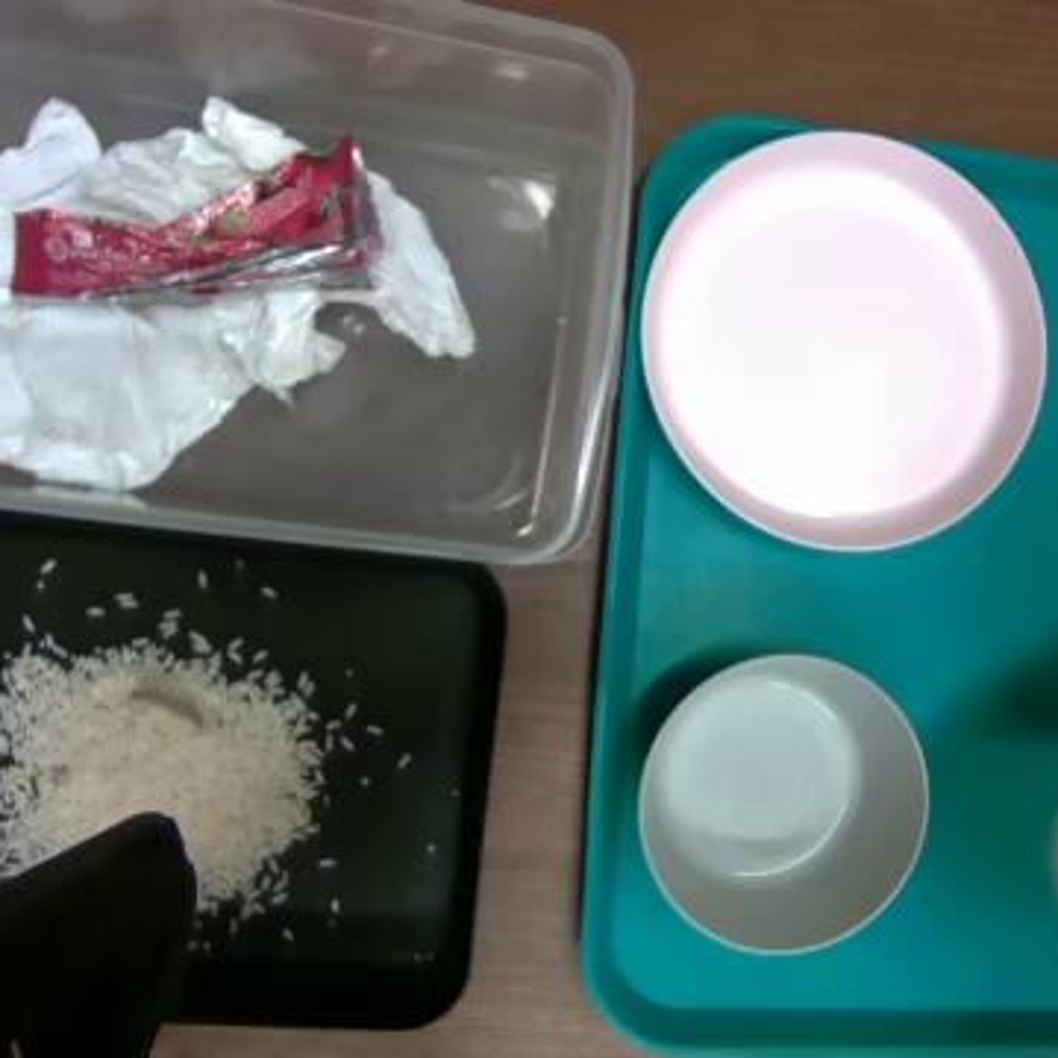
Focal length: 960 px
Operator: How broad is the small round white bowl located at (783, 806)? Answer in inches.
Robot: Around 5 inches across.
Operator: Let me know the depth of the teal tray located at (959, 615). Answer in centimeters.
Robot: Maybe 45 centimeters.
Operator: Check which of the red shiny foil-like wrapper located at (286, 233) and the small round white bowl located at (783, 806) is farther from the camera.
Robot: The small round white bowl is deeper.
